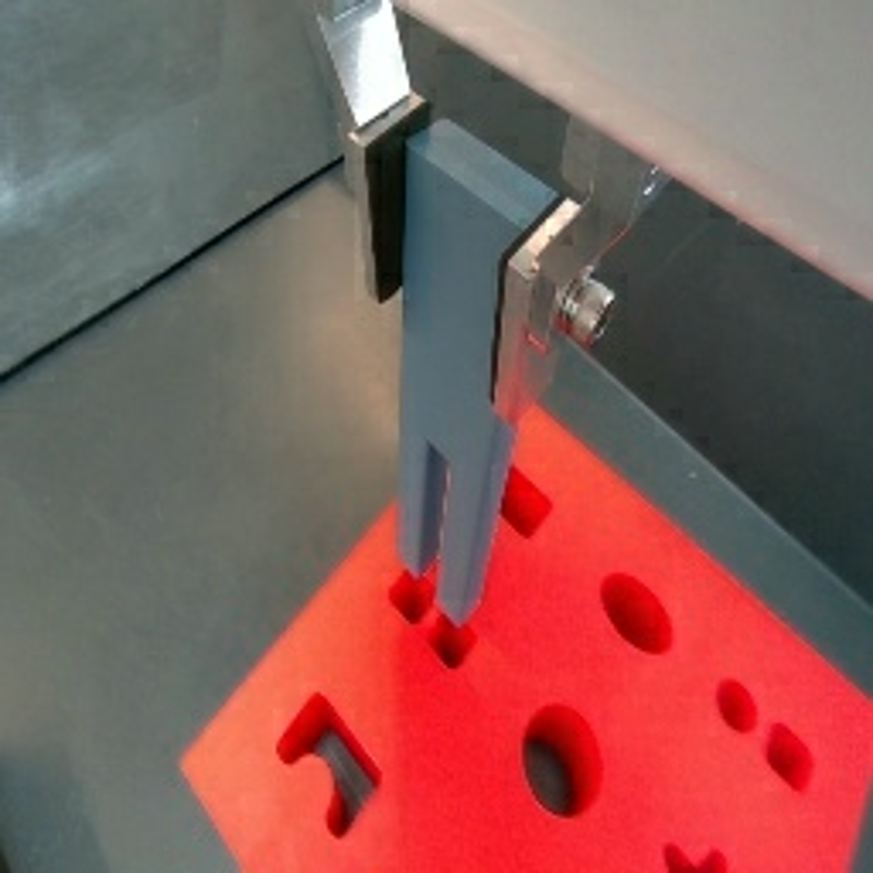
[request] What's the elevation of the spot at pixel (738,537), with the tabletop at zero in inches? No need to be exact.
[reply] It's 0 in up.
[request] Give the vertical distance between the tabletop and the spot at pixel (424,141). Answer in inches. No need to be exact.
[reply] It's 9 in up.
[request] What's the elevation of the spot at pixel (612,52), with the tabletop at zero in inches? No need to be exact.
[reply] It's 10 in up.
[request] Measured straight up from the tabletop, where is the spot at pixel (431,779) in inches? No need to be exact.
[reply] Its height is 2 in.
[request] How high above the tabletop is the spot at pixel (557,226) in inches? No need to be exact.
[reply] Its height is 9 in.
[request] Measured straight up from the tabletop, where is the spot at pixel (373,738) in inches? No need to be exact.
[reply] It's 2 in up.
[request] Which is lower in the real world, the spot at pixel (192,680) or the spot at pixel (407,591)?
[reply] It's the spot at pixel (192,680).
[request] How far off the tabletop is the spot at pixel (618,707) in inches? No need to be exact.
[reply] Its height is 2 in.
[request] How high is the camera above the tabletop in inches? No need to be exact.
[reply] The camera is at 12 in.
